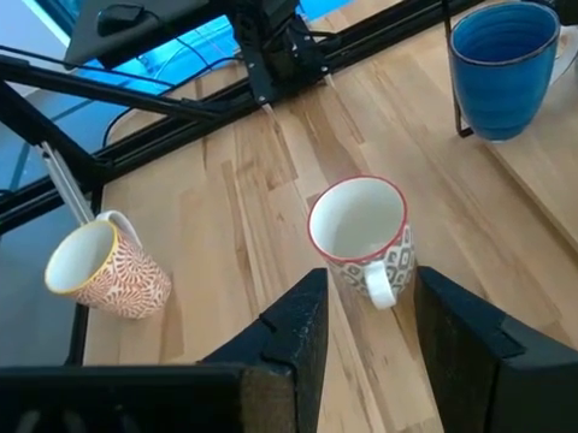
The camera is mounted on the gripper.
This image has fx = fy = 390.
Reading the picture as a north-up map, is the red-rimmed mug @ (359,229) further south than the blue mug @ (503,41)?
1. yes 2. no
1.
Coming at the red-rimmed mug @ (359,229) from the same side as the blue mug @ (503,41): is that the left or right in the camera image?
1. left 2. right
2.
If the red-rimmed mug @ (359,229) is struck on the side facing away from the orange-patterned mug @ (102,271), which way does it get knocked from the camera's view, right or left?
1. right 2. left
2.
Of the orange-patterned mug @ (102,271) or the blue mug @ (503,41), which would a right-moving sweep hit last?
1. the blue mug 2. the orange-patterned mug
1.
